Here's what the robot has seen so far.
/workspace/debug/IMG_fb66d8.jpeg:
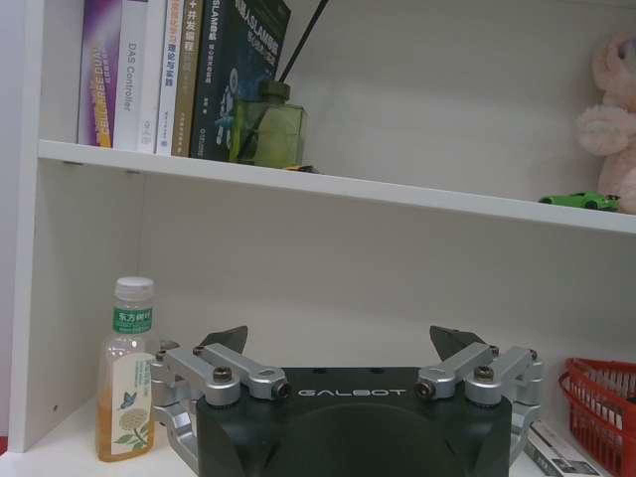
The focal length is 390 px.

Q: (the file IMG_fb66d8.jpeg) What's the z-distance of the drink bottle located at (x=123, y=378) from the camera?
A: Maybe 429mm.
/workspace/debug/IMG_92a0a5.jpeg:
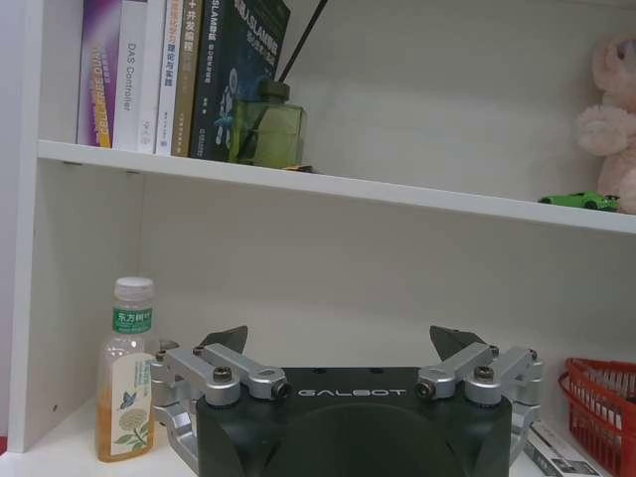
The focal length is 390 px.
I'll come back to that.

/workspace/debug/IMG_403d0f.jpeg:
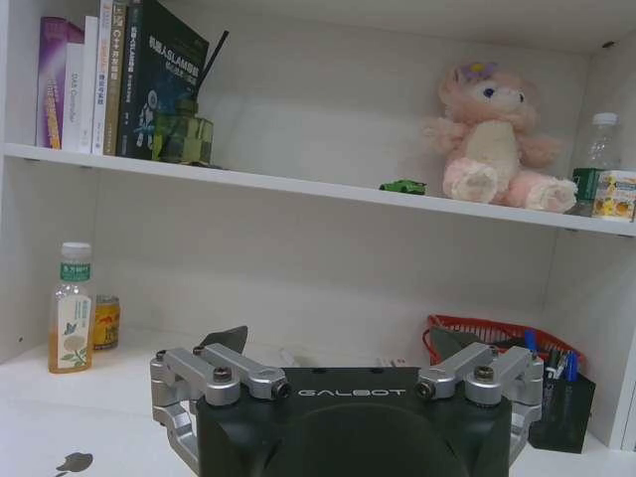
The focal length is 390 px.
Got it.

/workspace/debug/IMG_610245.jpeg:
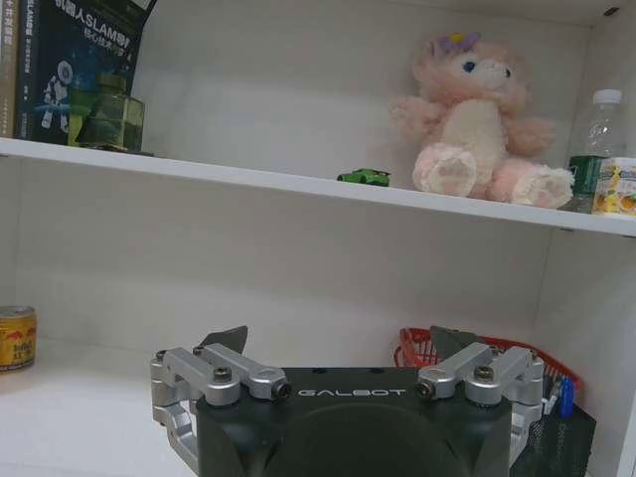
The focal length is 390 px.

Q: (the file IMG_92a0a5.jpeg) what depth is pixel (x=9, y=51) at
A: That's 628mm.
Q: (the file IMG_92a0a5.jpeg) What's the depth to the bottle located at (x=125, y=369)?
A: That's 428mm.
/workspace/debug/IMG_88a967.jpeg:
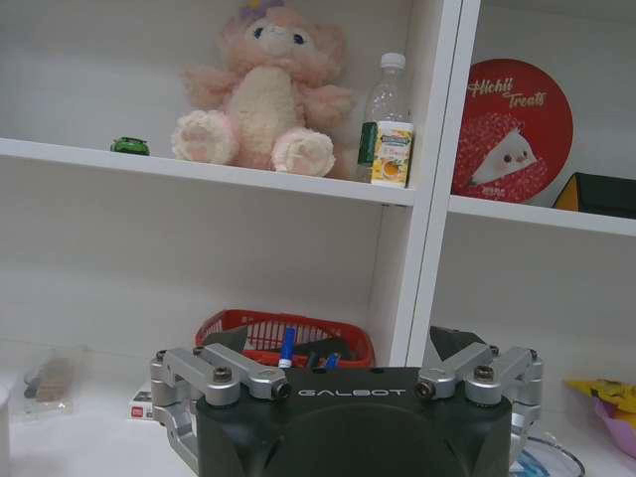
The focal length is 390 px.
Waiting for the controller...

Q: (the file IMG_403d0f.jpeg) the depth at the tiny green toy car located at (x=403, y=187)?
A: Its depth is about 617mm.
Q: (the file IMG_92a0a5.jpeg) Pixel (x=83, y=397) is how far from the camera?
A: 542mm.
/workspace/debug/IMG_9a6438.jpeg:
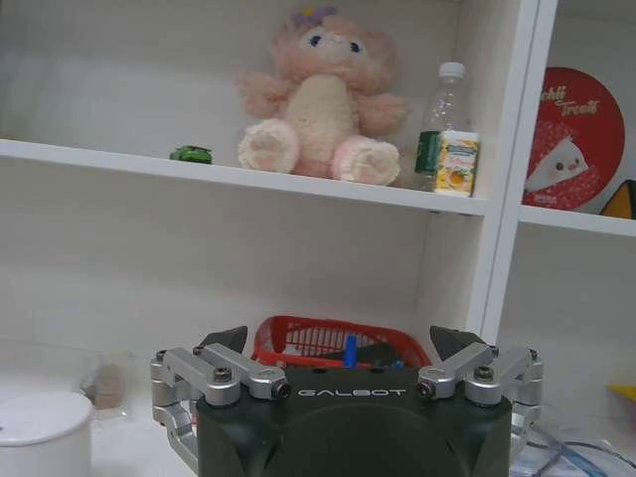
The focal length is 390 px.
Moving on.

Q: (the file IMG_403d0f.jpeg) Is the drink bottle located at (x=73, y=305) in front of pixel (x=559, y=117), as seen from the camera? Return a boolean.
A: true
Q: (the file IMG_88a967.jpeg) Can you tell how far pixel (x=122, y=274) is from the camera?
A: It's roughly 695mm from the lens.
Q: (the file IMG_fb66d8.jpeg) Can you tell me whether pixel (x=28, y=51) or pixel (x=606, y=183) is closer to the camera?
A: The nearer one is pixel (x=28, y=51).
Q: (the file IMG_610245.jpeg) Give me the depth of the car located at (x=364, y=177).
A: The depth is 505mm.
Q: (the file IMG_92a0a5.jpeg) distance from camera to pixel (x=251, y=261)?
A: The depth is 651mm.
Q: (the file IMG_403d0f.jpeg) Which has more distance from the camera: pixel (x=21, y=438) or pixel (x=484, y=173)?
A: Pixel (x=484, y=173) is farther.
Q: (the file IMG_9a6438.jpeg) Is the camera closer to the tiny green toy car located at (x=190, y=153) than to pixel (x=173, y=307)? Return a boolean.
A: true
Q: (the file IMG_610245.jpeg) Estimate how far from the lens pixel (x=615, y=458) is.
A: Approximately 495mm.
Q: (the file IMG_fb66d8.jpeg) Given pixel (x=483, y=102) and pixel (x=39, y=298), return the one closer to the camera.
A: Pixel (x=39, y=298), by the look of it.
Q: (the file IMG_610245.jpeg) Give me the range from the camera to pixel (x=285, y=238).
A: Around 708mm.
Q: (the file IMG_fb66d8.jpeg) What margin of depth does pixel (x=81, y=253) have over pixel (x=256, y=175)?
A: Approximately 94mm.
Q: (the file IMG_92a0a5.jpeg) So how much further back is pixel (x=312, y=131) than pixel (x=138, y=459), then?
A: Around 175mm deeper.
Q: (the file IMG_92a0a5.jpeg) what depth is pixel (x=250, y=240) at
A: Close to 648mm.
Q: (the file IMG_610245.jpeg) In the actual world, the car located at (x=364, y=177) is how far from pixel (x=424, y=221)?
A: Around 240mm, point to point.
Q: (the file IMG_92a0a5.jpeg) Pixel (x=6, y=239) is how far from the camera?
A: Roughly 662mm from the viewpoint.
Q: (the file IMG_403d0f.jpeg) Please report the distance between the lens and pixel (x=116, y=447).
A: That's 454mm.
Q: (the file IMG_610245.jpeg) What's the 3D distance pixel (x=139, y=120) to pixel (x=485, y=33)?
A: It comes to 587mm.
